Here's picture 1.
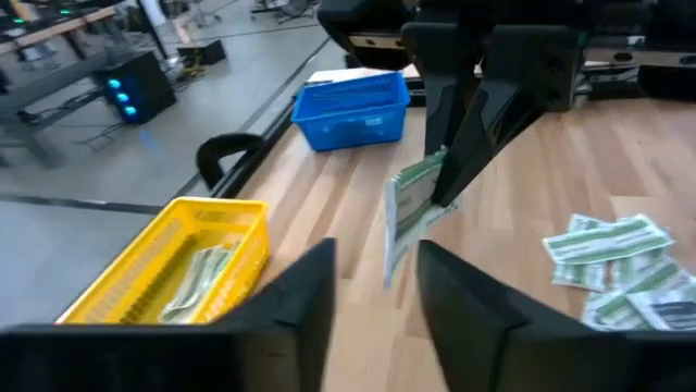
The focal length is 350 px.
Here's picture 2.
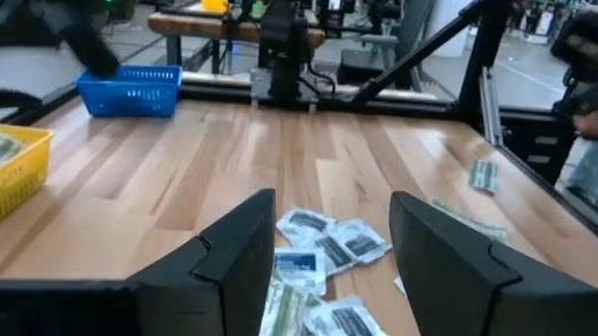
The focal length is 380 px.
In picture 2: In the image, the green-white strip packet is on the right.
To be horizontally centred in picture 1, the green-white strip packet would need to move left.
